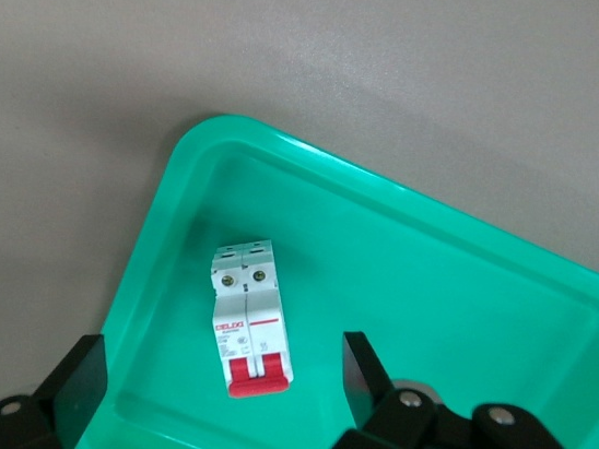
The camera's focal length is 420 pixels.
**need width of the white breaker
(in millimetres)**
36 millimeters

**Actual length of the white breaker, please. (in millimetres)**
86 millimeters

